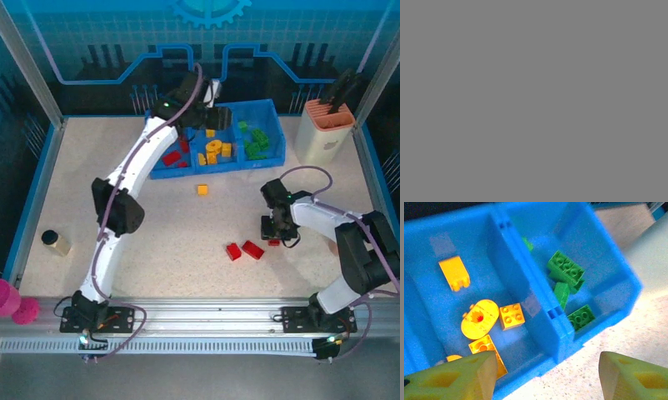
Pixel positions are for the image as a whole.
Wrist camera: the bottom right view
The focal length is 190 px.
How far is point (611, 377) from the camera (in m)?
0.077
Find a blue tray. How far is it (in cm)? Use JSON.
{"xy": [593, 234], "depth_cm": 32.1}
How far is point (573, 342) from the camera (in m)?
0.287
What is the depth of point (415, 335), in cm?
18.4
